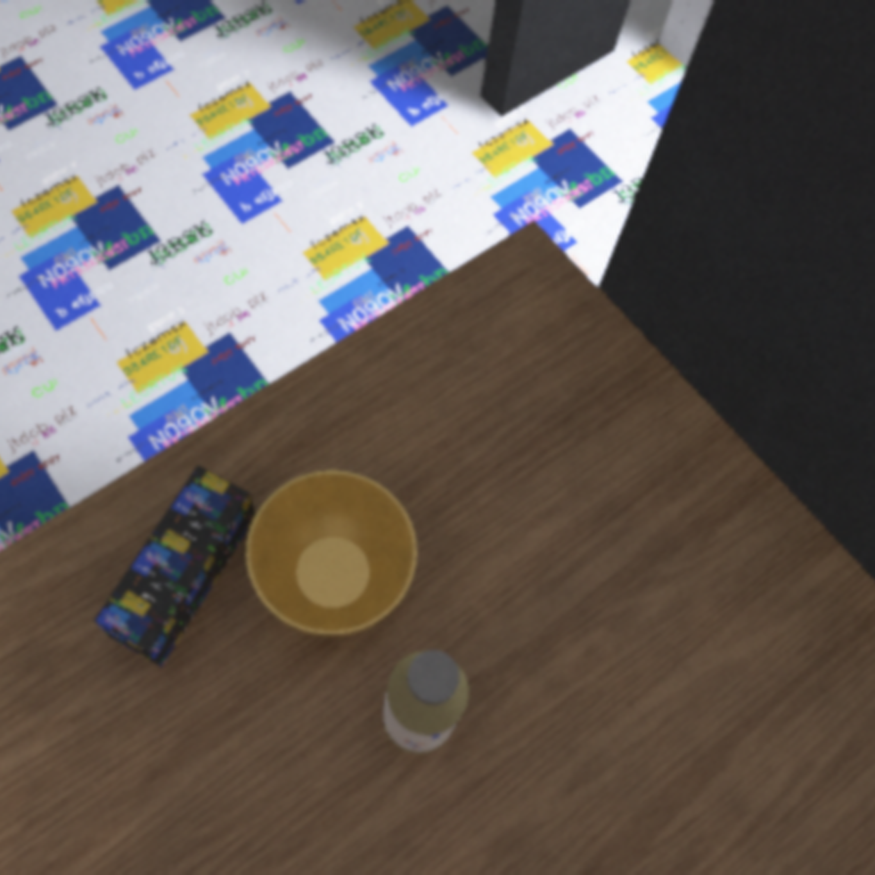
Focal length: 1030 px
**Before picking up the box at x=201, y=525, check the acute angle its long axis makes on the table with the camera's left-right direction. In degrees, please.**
63°

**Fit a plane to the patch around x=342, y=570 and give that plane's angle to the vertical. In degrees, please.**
90°

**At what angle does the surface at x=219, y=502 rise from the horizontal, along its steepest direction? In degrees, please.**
0°

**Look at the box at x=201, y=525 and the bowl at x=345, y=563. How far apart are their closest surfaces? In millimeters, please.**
14 mm

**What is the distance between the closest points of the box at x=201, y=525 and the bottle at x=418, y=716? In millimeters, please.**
157 mm

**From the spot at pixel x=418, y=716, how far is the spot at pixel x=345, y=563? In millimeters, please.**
186 mm

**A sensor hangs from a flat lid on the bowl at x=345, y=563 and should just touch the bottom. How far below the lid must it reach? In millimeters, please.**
56 mm

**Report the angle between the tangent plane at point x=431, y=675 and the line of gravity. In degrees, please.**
90°

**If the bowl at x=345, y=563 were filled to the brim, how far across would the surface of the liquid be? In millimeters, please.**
118 mm

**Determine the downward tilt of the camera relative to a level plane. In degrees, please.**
66°

